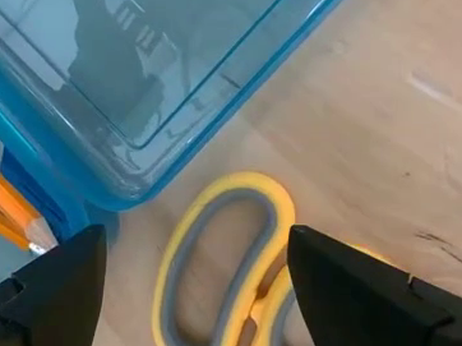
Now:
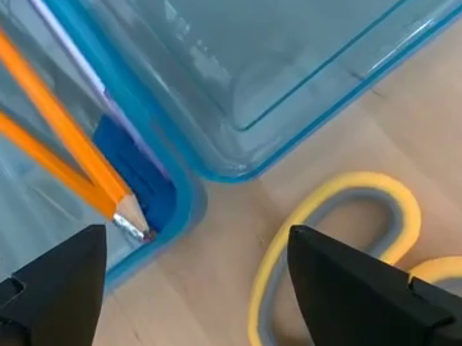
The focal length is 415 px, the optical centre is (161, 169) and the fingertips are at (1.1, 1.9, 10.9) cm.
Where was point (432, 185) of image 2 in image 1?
[302, 179]
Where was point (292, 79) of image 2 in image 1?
[181, 94]
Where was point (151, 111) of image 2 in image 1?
[47, 141]
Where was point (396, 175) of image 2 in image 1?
[269, 173]
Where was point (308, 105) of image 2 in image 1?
[195, 118]
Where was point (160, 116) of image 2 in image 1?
[57, 144]
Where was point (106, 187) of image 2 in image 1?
[12, 212]
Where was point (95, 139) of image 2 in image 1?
[0, 171]
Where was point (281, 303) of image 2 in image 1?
[184, 305]
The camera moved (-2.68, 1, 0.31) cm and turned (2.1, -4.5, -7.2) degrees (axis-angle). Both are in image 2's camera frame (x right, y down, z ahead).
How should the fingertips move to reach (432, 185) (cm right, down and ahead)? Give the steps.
Match in image 1: (302, 179)
Lens distortion: small
With the camera's turn undone = (302, 179) rotated by (-2.1, 4.5, 7.2) degrees = (336, 215)
Disparity in x = 336 - 432 = -96 px
Pixels from centre = 336 - 161 = 175 px
Depth = (focal length · move right - pixels from centre · move ahead) / disparity = (415 · (-2.68) - 175 · 0.31) / (-96) = (-1112.2 - 54.25) / (-96) = -1166.45 / (-96) = 12.2 cm
Right of the camera = (x - centre x) · depth / focal length = (432 - 161) · 12.2 / 415 = 8.0 cm
Down from the camera = (y - centre y) · depth / focal length = (185 - 169) · 12.2 / 415 = 0.5 cm
From the fingertips = (right, down, depth) - fingertips = (8.0, 0.5, 12.2) - (1.1, 1.9, 10.9) = (6.9, -1.4, 1.3) cm
Would closing now pinch that exact spot? no
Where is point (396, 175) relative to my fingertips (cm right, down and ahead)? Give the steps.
Match in image 1: (269, 173)
Lens distortion: small
With the camera's turn undone = (269, 173) rotated by (-2.1, 4.5, 7.2) degrees = (302, 204)
Disparity in x = 302 - 396 = -94 px
Pixels from centre = 302 - 161 = 141 px
Depth = (focal length · move right - pixels from centre · move ahead) / disparity = (415 · (-2.68) - 141 · 0.31) / (-94) = (-1112.2 - 43.71) / (-94) = -1155.91 / (-94) = 12.3 cm
Right of the camera = (x - centre x) · depth / focal length = (396 - 161) · 12.3 / 415 = 7.0 cm
Down from the camera = (y - centre y) · depth / focal length = (175 - 169) · 12.3 / 415 = 0.2 cm
From the fingertips = (right, down, depth) - fingertips = (7.0, 0.2, 12.3) - (1.1, 1.9, 10.9) = (5.9, -1.7, 1.4) cm
Would closing now pinch that exact spot? no
